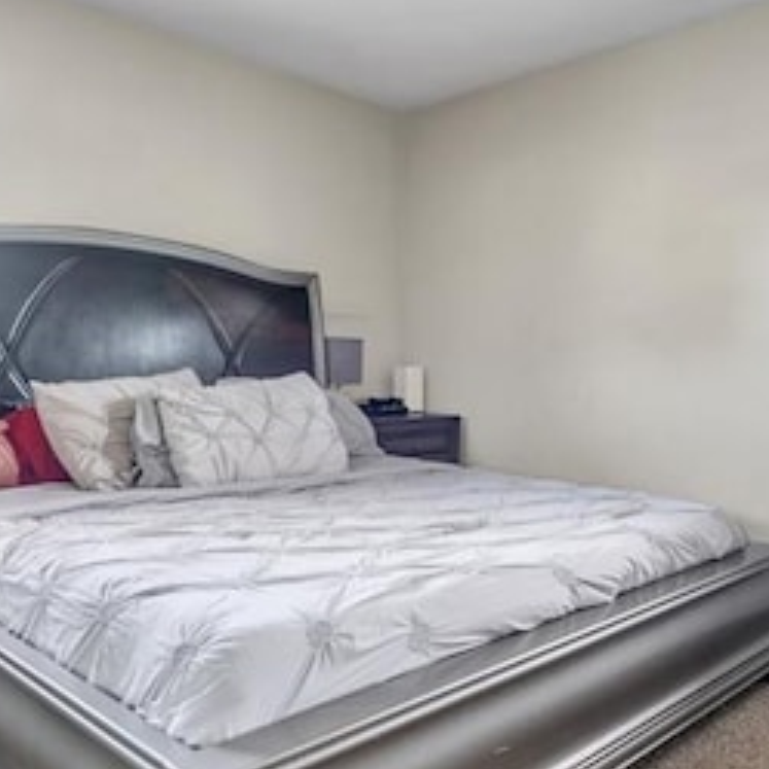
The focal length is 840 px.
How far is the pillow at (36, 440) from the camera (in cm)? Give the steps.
Endpoints: (22, 406), (46, 483)
True size ≈ 28.3 cm
Size in pixels = √((46 − 22)² + (483 − 406)²) = 81 px
Depth = focal length × true size ÷ size in pixels = 840 × 28.3 ÷ 81 = 293.5 cm
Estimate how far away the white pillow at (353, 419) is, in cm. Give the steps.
Endpoints: (336, 390), (365, 457)
True size ≈ 33.5 cm
Size in pixels = √((365 − 336)² + (457 − 390)²) = 73 px
Depth = focal length × true size ÷ size in pixels = 840 × 33.5 ÷ 73 = 385.5 cm
